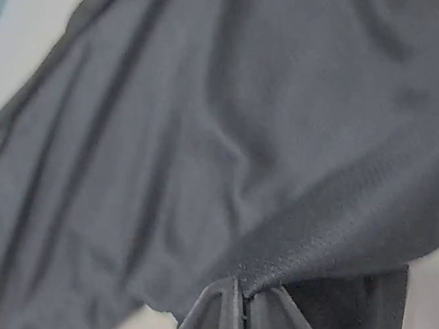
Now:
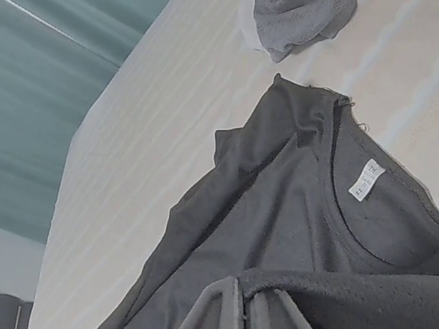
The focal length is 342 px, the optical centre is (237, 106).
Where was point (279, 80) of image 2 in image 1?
out of view
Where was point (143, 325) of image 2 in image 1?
[56, 76]
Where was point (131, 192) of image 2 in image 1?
out of view
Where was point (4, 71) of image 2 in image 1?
out of view
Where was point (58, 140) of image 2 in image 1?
out of view
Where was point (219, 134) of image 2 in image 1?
out of view
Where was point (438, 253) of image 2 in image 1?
out of view
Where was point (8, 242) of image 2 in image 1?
out of view
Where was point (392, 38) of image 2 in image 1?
out of view
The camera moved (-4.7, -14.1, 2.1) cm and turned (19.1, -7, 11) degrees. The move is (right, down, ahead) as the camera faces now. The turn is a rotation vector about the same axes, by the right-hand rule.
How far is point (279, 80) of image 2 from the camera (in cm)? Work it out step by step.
Same point in image 1: out of view, so can't triangulate
Depth by eye ≈ 33.9 cm
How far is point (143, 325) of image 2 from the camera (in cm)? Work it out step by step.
Same point in image 1: (56, 76)
Lens distortion: too large to triangulate
Depth by eye ≈ 37.9 cm
